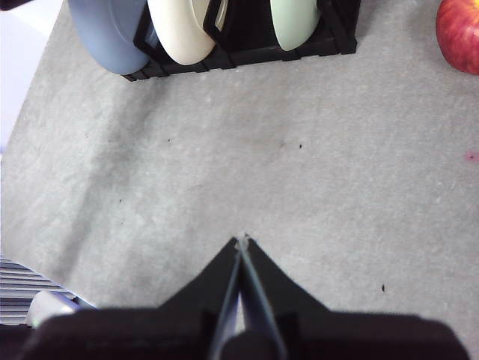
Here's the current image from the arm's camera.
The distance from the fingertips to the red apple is 0.267 m.
